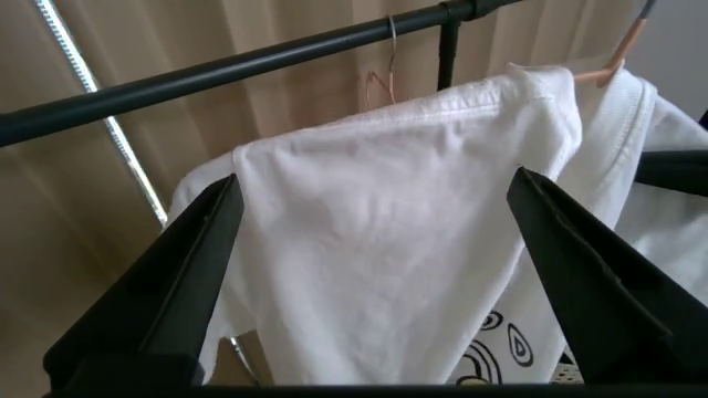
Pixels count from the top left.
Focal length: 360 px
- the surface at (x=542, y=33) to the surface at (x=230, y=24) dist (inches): 26
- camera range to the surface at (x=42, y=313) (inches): 21
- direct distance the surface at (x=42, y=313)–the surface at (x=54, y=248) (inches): 5
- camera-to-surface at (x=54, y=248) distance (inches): 20
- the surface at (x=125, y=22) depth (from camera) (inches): 16
